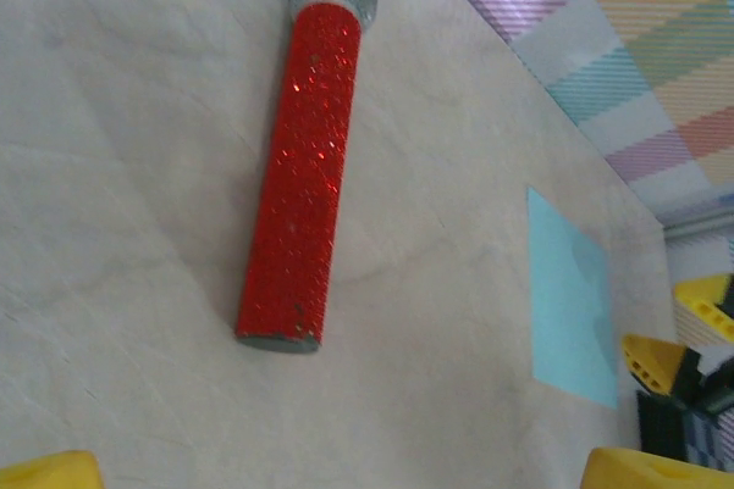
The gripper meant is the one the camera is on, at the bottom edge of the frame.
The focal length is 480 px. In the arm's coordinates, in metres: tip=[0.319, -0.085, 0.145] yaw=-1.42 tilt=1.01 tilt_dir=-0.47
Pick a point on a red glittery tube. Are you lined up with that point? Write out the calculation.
Red glittery tube: pixel (287, 277)
Where the gripper would land if lowered vertically: (112, 461)
Gap right in the image: about 0.052 m
Gap up in the image: about 0.076 m
Image right, in the arm's axes = (cos(yaw), sin(yaw)) = (cos(-1.42), sin(-1.42)) = (0.150, -0.989)
Image up, in the arm's axes = (-sin(yaw), cos(yaw)) = (0.989, 0.150)
Move = gap right * image right + gap up * image up = 0.052 * (0.150, -0.989) + 0.076 * (0.989, 0.150) = (0.083, -0.040) m
Goal = tip + move = (0.319, -0.085) + (0.083, -0.040) = (0.402, -0.125) m
Length of the move = sqrt(0.083^2 + (-0.040)^2) = 0.092 m
Lined up (within 0.02 m)? 0.092 >= 0.02, so no
